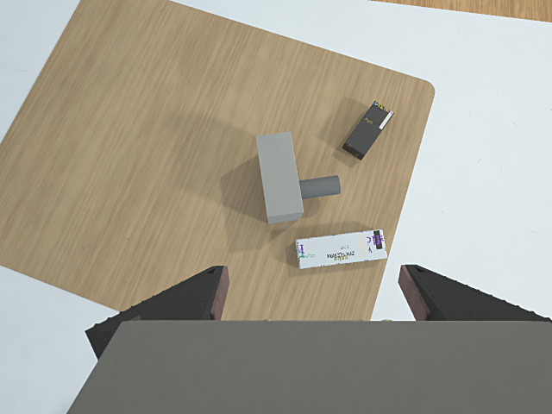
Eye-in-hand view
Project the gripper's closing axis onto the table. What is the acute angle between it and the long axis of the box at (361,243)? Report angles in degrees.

6

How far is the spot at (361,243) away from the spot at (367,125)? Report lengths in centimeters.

11

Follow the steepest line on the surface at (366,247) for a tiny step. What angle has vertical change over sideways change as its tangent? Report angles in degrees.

0

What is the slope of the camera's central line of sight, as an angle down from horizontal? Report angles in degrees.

79

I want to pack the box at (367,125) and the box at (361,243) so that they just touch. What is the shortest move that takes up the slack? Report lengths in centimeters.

7

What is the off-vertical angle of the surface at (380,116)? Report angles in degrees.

90

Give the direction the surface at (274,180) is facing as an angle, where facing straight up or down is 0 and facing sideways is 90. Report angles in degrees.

0

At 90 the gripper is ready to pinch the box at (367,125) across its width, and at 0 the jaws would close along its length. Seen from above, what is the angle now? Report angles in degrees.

54

